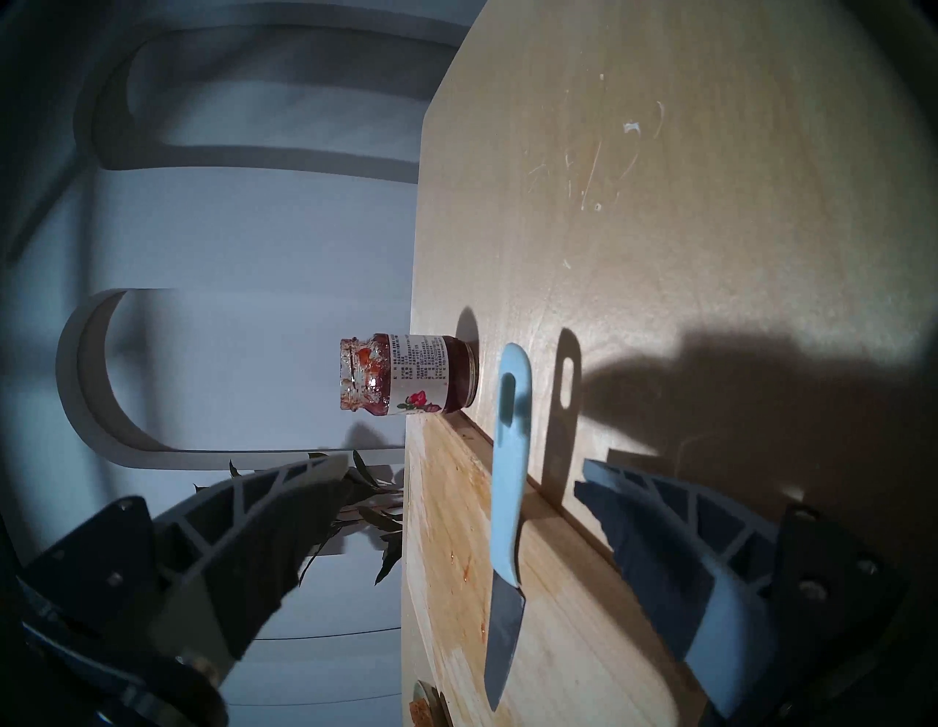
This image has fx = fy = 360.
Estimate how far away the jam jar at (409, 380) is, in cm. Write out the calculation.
True span ~ 5.3 cm
Opposite edges: (409, 335), (409, 413)
Span in the image = 413 - 335 = 78 px
Distance from the camera = focal length * true span / span in the image = 360 * 5.3 / 78 = 24.5 cm
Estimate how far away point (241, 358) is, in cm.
160.7
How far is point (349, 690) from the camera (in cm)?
191.6
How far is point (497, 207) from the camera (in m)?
0.217
